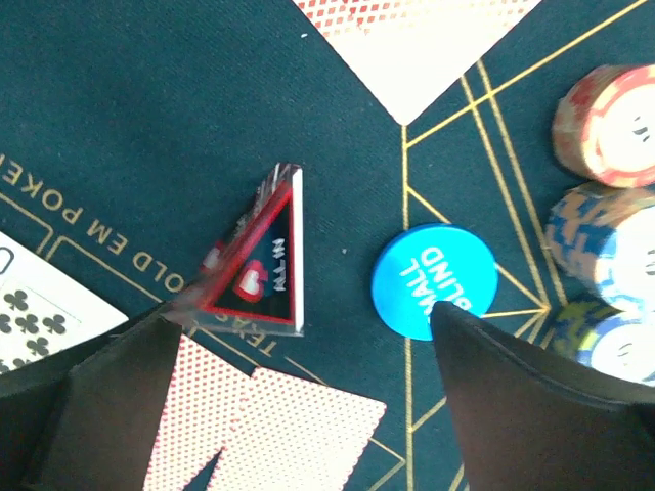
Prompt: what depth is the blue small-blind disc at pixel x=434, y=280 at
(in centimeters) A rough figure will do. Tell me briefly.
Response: Estimated at 18 centimeters.

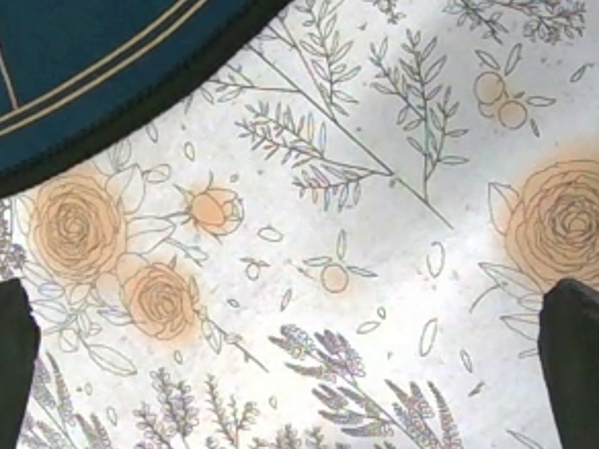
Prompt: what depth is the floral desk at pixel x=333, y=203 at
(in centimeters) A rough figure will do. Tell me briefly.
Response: Estimated at 28 centimeters.

